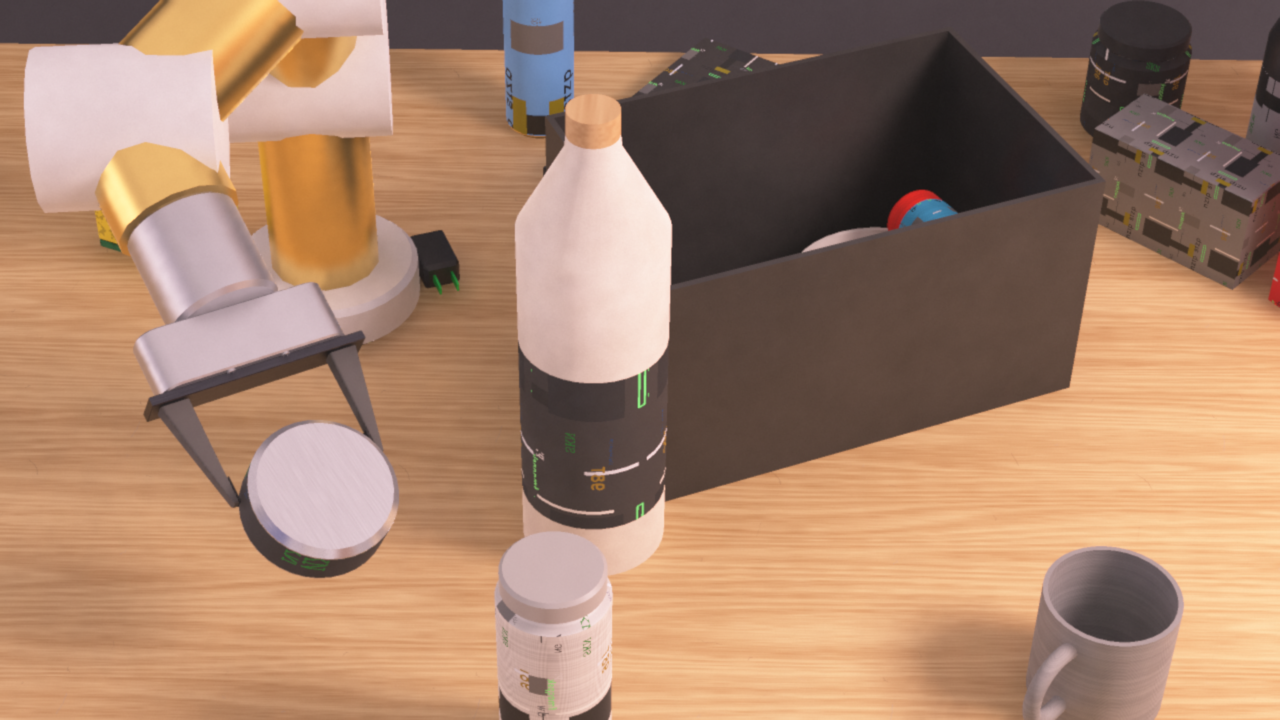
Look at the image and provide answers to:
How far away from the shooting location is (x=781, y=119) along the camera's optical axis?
1531 mm

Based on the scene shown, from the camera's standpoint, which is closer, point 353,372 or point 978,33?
point 353,372

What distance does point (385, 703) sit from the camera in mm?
1289

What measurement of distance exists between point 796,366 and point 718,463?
0.269 ft

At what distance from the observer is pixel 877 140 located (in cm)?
157.8

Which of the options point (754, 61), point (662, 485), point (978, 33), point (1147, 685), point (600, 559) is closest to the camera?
point (600, 559)

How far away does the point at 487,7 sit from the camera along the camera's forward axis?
201.6 centimetres

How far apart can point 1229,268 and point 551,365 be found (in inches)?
22.51

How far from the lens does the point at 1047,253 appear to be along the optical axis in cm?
142.4

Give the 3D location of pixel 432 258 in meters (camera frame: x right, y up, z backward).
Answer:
(-0.147, 0.072, -1.583)

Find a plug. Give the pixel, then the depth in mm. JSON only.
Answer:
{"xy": [436, 260], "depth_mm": 1581}

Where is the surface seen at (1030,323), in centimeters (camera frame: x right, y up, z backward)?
(25.4, 2.4, -145.8)

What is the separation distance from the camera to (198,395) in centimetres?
124.8

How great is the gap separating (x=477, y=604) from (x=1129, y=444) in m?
0.45

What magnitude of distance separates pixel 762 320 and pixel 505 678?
293 mm

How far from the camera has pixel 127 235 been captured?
50.62 inches

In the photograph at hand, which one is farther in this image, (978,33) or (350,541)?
(978,33)

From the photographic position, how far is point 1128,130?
5.299 feet

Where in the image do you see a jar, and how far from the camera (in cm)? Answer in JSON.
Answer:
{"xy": [554, 630], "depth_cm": 115.5}
